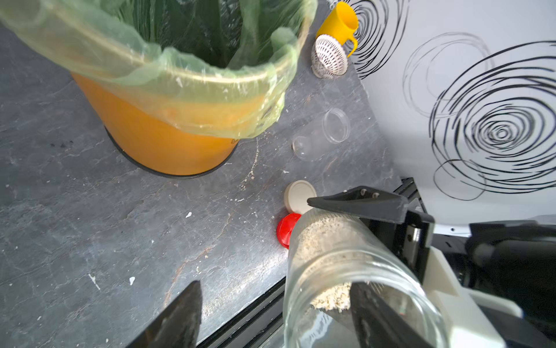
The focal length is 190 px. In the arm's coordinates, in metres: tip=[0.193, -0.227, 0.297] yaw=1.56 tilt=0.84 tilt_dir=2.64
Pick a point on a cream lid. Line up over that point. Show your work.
Cream lid: at (298, 196)
Going straight down, the gripper lands at: (199, 244)
Offset right in the picture ≈ 0.198 m
Offset up in the picture ≈ 0.091 m
Picture right, in the arm's axes = (cos(yaw), sin(yaw)) = (cos(1.56), sin(1.56)) = (0.011, 1.000)
Picture up, in the arm's axes = (-sin(yaw), cos(yaw)) = (-1.000, 0.011)
Move = offset right × picture right + offset up × picture up = 0.198 × (0.011, 1.000) + 0.091 × (-1.000, 0.011) = (-0.089, 0.199) m
Goal = tip + move = (0.193, -0.227) + (-0.089, 0.199) = (0.104, -0.028) m
Distance to move = √((-0.089)² + 0.199²) = 0.218 m
Lined up before moving (within 0.02 m)? 0.218 ≥ 0.02, so no
